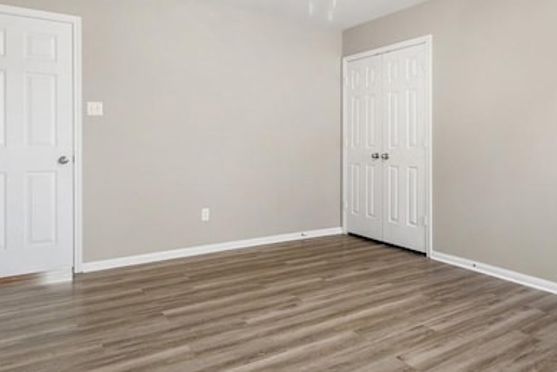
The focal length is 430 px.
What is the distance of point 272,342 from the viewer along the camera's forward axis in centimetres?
248

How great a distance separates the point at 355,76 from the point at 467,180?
1913 millimetres

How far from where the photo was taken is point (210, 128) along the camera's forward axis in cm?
441

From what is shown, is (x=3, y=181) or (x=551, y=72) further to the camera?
(x=3, y=181)

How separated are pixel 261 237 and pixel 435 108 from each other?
2.28 m

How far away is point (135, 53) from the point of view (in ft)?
13.1

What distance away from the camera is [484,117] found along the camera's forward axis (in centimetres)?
358

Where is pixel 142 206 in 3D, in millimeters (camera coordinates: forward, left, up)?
(4147, 1249, -173)

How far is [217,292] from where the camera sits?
3.31m

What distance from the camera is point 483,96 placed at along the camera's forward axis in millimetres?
3578

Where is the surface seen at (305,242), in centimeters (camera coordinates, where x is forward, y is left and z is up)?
(488, -31, -62)

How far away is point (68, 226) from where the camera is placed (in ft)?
12.7

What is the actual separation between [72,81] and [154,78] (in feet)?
2.24

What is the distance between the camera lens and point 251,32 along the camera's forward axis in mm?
4528

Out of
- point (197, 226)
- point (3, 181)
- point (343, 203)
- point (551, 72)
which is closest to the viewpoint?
point (551, 72)

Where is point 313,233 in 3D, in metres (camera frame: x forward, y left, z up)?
(5.12, -0.43, -0.55)

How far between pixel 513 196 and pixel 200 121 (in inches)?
117

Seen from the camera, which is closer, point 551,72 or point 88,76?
point 551,72

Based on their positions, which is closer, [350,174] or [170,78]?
[170,78]

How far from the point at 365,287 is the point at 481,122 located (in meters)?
1.76

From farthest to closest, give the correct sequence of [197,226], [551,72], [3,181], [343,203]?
1. [343,203]
2. [197,226]
3. [3,181]
4. [551,72]

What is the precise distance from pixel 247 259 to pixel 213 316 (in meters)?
1.36

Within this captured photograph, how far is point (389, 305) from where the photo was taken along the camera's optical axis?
2.97m
